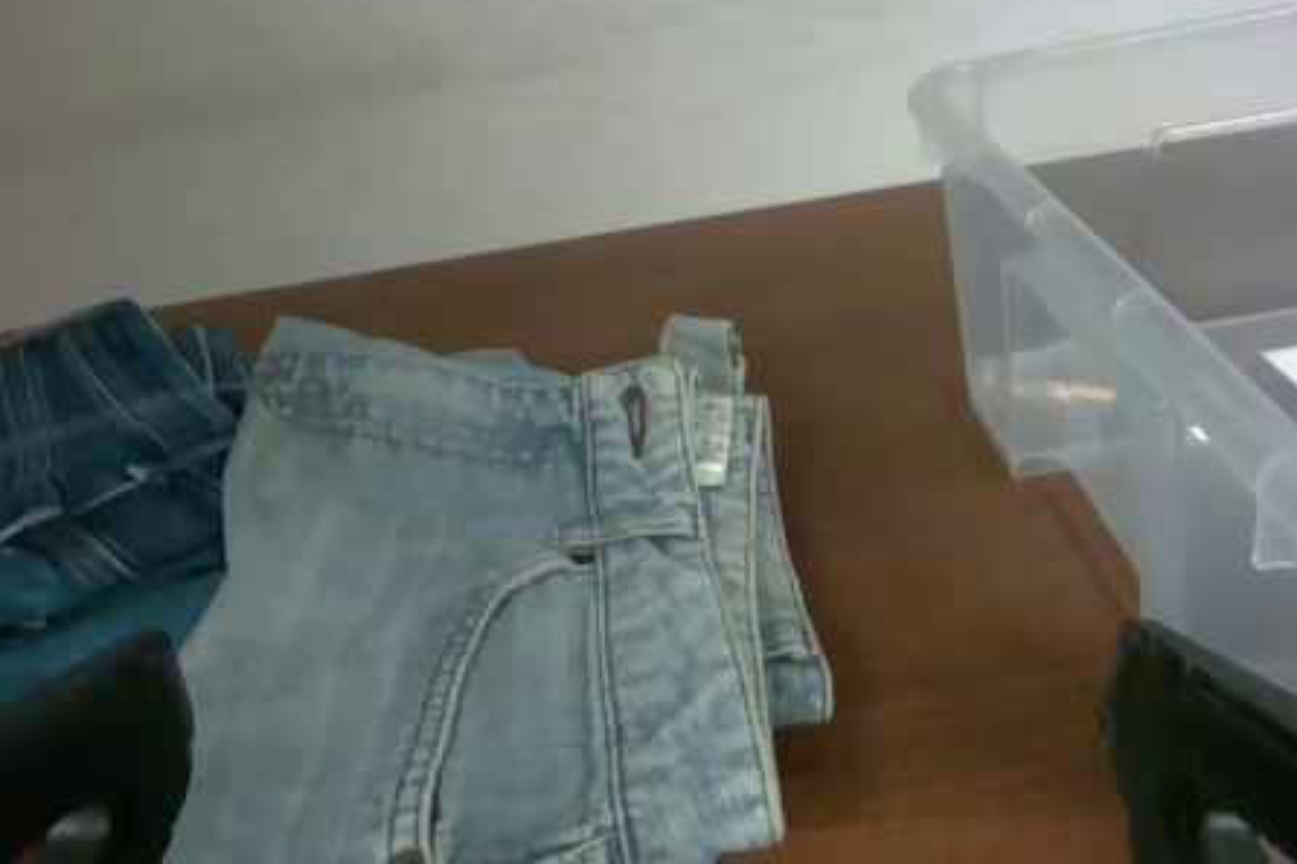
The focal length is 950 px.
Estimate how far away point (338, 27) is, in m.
0.568
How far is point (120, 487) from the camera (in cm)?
35.7
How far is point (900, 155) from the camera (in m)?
0.610
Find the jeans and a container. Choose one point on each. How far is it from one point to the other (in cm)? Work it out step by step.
Jeans: at (481, 658), depth ≈ 28.1 cm
Container: at (1263, 193), depth ≈ 38.9 cm
Difference across the image ≈ 34.2 cm
Depth difference = 38.9 - 28.1 = 10.8 cm
Total distance = √(difference across the image² + depth difference²) = √(34.2² + 10.8²) = 35.9 cm
